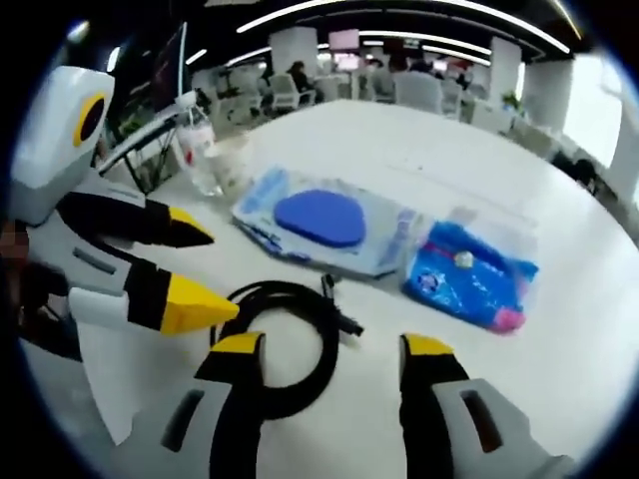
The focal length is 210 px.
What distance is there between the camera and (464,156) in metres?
0.38

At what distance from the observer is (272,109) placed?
8.781 ft

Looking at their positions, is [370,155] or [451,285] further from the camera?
[370,155]

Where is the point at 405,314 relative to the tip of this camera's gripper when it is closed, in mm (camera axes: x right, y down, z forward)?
(53, 6, 37)

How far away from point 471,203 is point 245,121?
4284 mm

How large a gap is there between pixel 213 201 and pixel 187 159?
0.08 m

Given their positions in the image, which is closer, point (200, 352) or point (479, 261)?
point (200, 352)

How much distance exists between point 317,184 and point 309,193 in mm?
24

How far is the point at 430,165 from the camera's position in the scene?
1.123 feet

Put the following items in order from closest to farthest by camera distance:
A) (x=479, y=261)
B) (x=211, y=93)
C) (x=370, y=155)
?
(x=479, y=261), (x=370, y=155), (x=211, y=93)

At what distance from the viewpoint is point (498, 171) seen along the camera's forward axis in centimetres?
34.4

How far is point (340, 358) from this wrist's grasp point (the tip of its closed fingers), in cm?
3.7

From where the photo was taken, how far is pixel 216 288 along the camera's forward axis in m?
0.19

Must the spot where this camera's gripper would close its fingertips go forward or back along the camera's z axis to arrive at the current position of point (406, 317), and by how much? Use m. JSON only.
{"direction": "forward", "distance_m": 0.035}

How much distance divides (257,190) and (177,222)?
144 mm

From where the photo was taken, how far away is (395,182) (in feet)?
0.99

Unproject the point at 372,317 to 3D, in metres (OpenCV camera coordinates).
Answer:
(0.036, 0.062, 0.166)

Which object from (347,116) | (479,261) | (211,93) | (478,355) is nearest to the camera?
(478,355)

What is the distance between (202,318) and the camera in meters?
0.09

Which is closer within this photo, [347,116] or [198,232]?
[198,232]

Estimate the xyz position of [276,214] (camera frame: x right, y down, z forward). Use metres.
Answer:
(-0.062, -0.034, 0.241)

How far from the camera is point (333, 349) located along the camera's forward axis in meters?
0.14

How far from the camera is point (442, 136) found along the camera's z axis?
1.534 ft

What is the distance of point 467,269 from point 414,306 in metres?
0.06

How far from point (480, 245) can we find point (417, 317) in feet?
0.30

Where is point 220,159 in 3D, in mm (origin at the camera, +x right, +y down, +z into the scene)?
(-139, -107, 229)

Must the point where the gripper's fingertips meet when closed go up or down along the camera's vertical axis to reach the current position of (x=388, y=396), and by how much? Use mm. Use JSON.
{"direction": "down", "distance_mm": 56}
